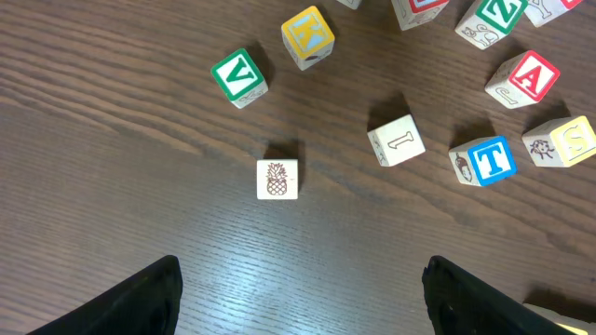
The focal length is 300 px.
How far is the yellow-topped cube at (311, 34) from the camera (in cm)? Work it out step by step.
Physical size: about 3.3 cm
Edges: (288, 49), (327, 25)
Size in pixels = sqrt((327 - 288)^2 + (49 - 25)^2) = 46 px
Distance = focal length * physical size / size in pixels = 300 * 3.3 / 46 = 21.5 cm
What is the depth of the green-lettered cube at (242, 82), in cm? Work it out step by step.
Physical size: about 3.8 cm
Edges: (226, 58), (254, 100)
Size in pixels = sqrt((254 - 226)^2 + (100 - 58)^2) = 50 px
Distance = focal length * physical size / size in pixels = 300 * 3.8 / 50 = 22.8 cm
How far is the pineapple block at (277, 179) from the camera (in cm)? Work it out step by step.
Physical size: about 3.0 cm
Edges: (256, 179), (297, 179)
Size in pixels = 297 - 256 = 41 px
Distance = focal length * physical size / size in pixels = 300 * 3.0 / 41 = 22.0 cm
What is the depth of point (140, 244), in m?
0.258
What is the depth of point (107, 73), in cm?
25.5
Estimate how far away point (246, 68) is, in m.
0.223
